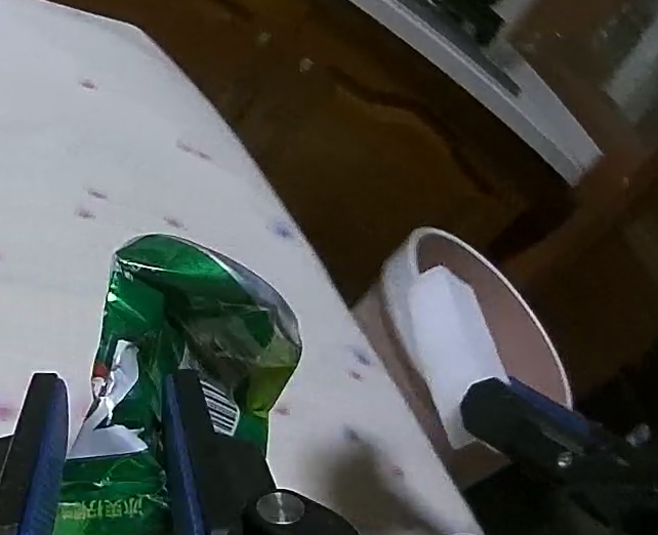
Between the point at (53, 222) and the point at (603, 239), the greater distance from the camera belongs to the point at (603, 239).
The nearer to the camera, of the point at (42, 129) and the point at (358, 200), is the point at (42, 129).
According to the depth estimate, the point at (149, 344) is 0.122 m from the camera.
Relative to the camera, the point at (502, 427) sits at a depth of 0.188 m.
